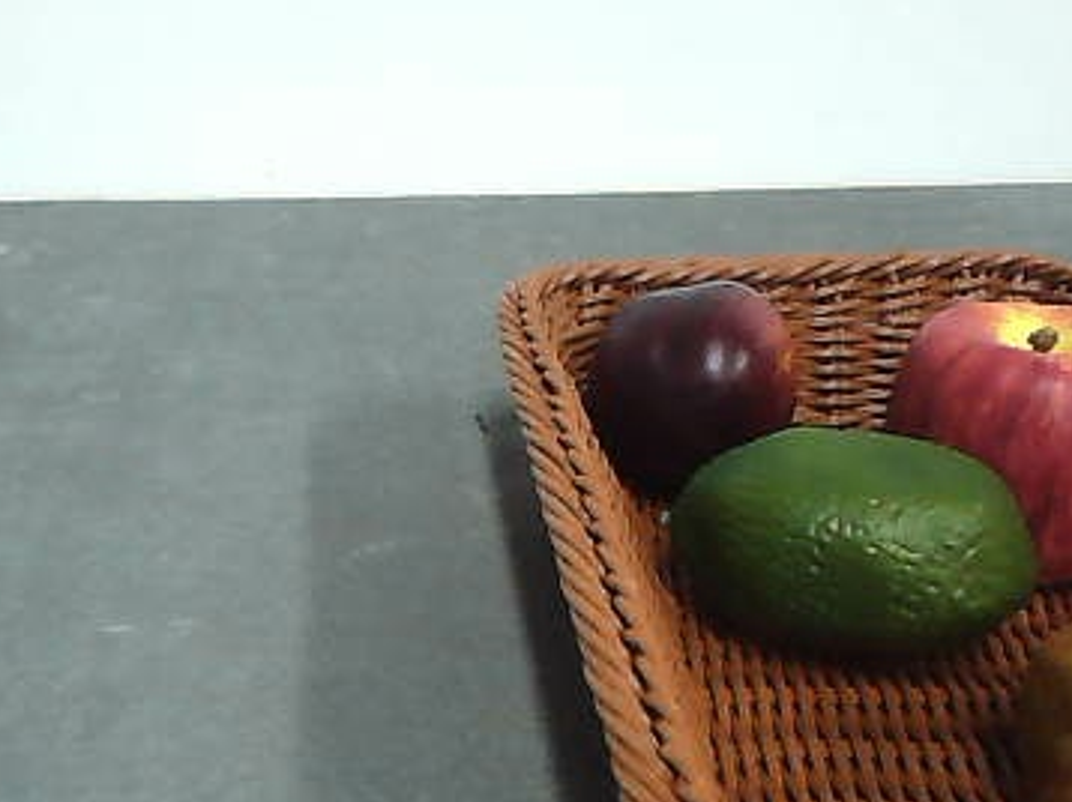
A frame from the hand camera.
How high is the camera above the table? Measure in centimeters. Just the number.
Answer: 20.9
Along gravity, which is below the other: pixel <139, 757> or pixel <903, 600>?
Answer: pixel <139, 757>
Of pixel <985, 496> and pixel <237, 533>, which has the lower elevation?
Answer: pixel <237, 533>
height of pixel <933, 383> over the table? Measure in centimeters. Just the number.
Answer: 6.3
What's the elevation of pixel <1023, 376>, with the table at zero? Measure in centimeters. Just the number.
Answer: 7.1
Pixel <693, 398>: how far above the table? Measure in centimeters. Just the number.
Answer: 4.8
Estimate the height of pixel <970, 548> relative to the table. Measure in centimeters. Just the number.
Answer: 5.0
